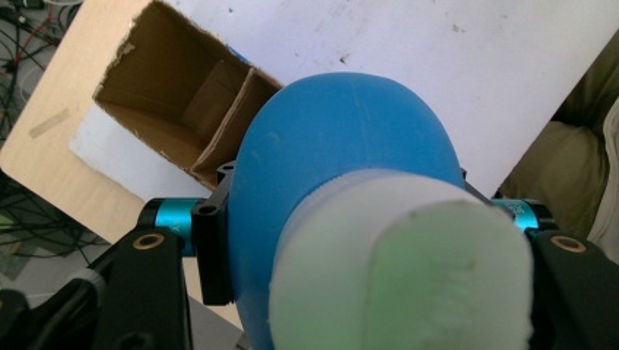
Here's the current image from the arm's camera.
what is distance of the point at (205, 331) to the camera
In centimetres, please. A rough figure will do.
Close to 111 centimetres.
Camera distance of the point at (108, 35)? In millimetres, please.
The depth is 412 millimetres.
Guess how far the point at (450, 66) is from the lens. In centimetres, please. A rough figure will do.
I'd estimate 39 centimetres.
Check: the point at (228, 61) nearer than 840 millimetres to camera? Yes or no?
yes
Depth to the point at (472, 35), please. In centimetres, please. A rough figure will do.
About 39 centimetres.
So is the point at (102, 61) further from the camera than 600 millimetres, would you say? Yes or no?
no
